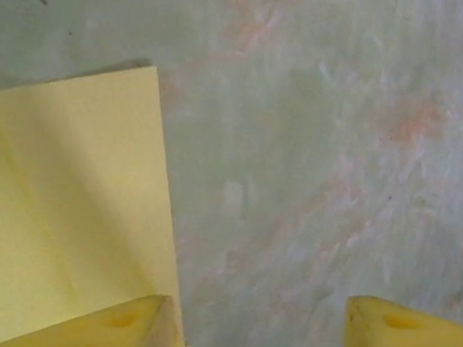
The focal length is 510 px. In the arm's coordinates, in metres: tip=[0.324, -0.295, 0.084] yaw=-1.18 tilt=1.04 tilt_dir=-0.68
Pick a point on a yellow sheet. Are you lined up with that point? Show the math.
Yellow sheet: at (5, 215)
Going straight down, the gripper lands at: (42, 228)
Error right in the picture: about -0.009 m
Error up in the picture: about 0.006 m
Picture right, in the arm's axes = (cos(yaw), sin(yaw)) = (cos(-1.18), sin(-1.18)) = (0.381, -0.925)
Picture up, in the arm's axes = (-sin(yaw), cos(yaw)) = (0.925, 0.381)
Move = error right * picture right + error up * picture up = -0.009 * (0.381, -0.925) + 0.006 * (0.925, 0.381) = (0.002, 0.011) m
Target = tip + move = (0.324, -0.295) + (0.002, 0.011) = (0.326, -0.284) m
Distance to move = sqrt(0.002^2 + 0.011^2) = 0.011 m
Lined up (within 0.02 m)? 0.011 < 0.02, so yes
